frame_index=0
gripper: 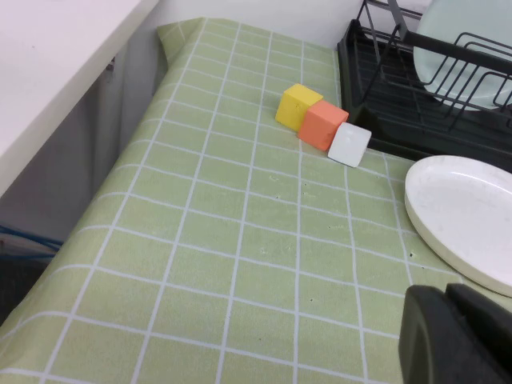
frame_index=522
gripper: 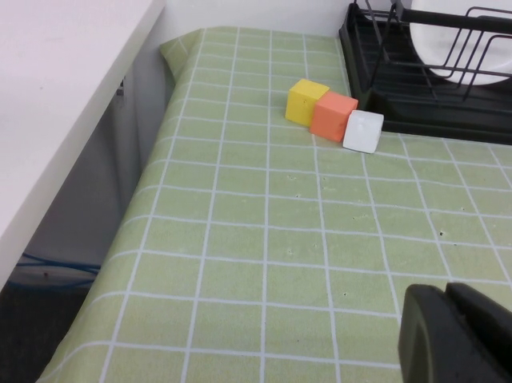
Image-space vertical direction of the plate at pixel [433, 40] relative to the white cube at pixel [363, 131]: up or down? up
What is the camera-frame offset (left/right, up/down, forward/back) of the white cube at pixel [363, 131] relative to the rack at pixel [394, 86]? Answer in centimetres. 5.8 centimetres to the left, then 6.8 centimetres down, then 9.5 centimetres back
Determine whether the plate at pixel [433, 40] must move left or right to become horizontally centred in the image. left
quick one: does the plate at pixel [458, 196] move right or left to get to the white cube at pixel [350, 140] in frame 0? left
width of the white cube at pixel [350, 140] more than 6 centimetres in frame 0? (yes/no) no
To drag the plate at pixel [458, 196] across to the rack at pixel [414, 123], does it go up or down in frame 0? up
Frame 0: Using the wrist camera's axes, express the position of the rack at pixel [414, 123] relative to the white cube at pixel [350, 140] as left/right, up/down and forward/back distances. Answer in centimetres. 9.0 centimetres to the right, then 2.9 centimetres up, then 7.7 centimetres forward
